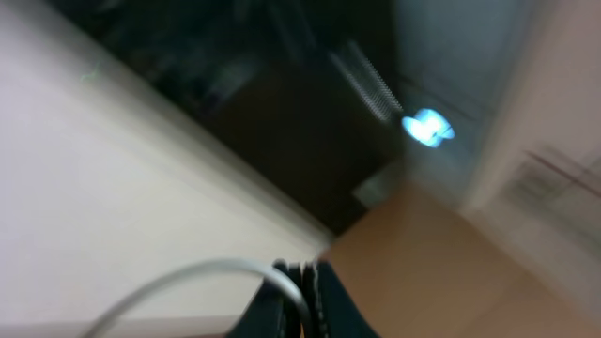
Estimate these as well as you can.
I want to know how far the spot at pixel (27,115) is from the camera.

27 cm

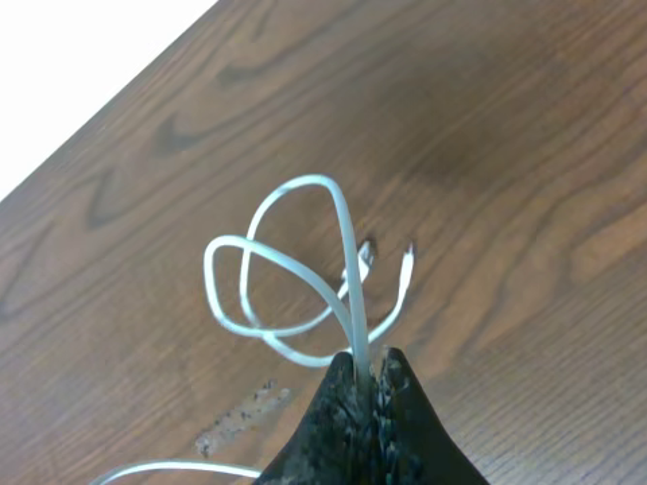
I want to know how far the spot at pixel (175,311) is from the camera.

34 cm

